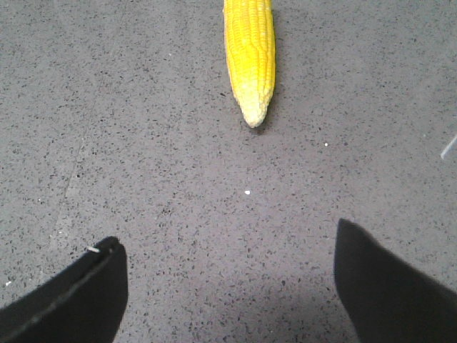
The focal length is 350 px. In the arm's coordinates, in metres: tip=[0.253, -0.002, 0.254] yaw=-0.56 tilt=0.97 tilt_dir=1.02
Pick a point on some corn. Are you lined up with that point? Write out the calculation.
Corn: at (248, 18)
Going straight down, the gripper lands at: (238, 335)
Error right in the picture ≈ 0.017 m
Error up in the picture ≈ 0.269 m
Picture right, in the arm's axes = (cos(yaw), sin(yaw)) = (cos(-0.56), sin(-0.56)) = (0.847, -0.531)
Picture up, in the arm's axes = (-sin(yaw), cos(yaw)) = (0.531, 0.847)
Move = error right × picture right + error up × picture up = 0.017 × (0.847, -0.531) + 0.269 × (0.531, 0.847) = (0.157, 0.219) m
Target = tip + move = (0.253, -0.002) + (0.157, 0.219) = (0.410, 0.217) m
Distance to move = √(0.157² + 0.219²) = 0.269 m
Lined up (within 0.02 m)? 0.269 ≥ 0.02, so no
